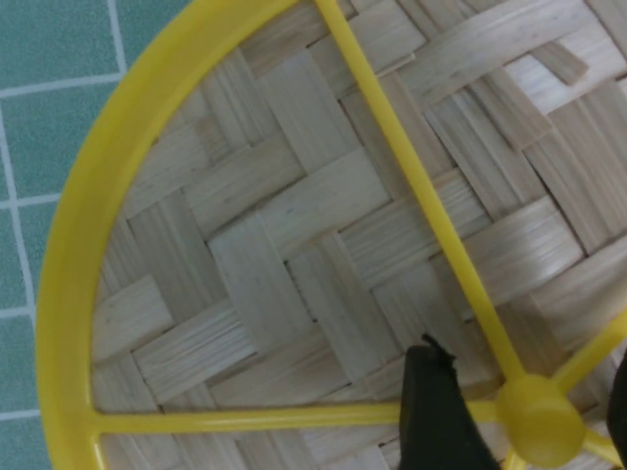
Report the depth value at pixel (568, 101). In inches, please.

5.2 in.

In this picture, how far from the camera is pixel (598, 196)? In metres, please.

0.130 m.

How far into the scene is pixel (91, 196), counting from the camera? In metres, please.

0.141 m.

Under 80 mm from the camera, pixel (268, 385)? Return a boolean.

False

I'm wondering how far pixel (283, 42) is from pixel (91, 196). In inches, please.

2.3 in.

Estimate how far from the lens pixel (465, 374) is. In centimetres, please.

13.3 cm.

